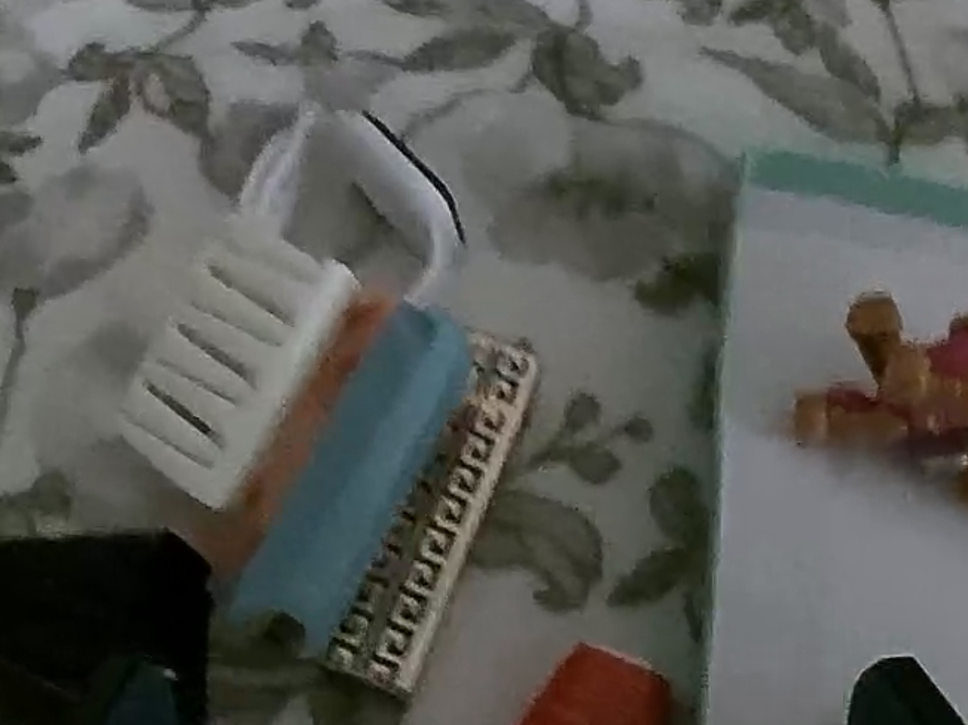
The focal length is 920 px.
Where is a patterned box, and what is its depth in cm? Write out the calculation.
Pixel: (436, 550)
Edges: (365, 684), (507, 342)
Size in the image = sqrt((507 - 365)^2 + (684 - 342)^2) = 370 px
True size: about 7.8 cm
Distance = focal length * true size / size in the image = 920 * 7.8 / 370 = 19.4 cm
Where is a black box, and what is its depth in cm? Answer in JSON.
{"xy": [72, 632], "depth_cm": 15.5}
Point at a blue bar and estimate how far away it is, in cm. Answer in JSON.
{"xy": [354, 491], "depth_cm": 15.8}
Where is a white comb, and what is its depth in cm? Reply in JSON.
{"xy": [235, 364], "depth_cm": 16.3}
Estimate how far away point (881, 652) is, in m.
0.18
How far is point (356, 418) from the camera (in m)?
0.16
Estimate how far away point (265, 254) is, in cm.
16.4
